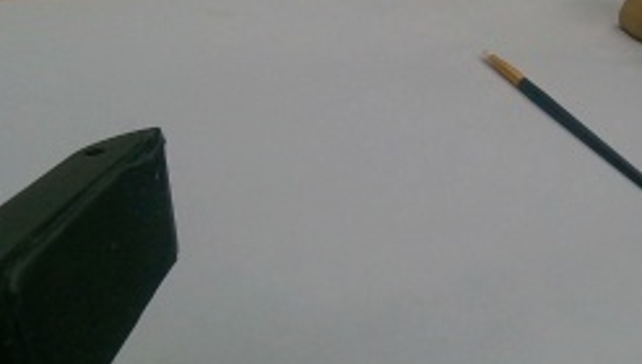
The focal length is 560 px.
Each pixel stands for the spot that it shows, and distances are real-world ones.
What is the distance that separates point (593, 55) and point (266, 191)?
288 millimetres

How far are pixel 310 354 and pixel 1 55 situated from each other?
0.248 metres

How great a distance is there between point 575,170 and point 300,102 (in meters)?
0.152

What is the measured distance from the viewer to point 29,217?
0.067 m

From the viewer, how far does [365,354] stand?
0.630 ft

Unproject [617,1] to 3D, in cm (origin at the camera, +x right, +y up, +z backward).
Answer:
(28.6, 17.4, -50.1)

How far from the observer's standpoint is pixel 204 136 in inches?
11.04

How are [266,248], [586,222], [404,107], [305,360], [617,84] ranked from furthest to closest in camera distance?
[617,84], [404,107], [586,222], [266,248], [305,360]

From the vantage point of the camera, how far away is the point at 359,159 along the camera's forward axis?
0.275 metres

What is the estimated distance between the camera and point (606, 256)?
233 millimetres

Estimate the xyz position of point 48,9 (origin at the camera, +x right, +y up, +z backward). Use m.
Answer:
(-0.171, 0.110, -0.370)

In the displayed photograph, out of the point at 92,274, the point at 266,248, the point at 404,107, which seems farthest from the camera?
the point at 404,107

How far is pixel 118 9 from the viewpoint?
0.381m

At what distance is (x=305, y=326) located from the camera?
19.9 centimetres

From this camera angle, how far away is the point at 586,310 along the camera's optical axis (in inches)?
8.28

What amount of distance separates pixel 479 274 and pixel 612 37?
316mm

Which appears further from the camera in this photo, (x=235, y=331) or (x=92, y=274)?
(x=235, y=331)

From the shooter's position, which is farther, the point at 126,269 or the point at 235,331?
the point at 235,331

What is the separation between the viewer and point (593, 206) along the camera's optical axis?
25.8 cm

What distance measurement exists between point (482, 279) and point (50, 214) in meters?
0.182

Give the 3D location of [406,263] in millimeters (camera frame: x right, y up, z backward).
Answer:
(35, -32, -224)

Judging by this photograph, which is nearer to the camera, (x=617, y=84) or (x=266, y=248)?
(x=266, y=248)

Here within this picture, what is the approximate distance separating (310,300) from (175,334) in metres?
0.046
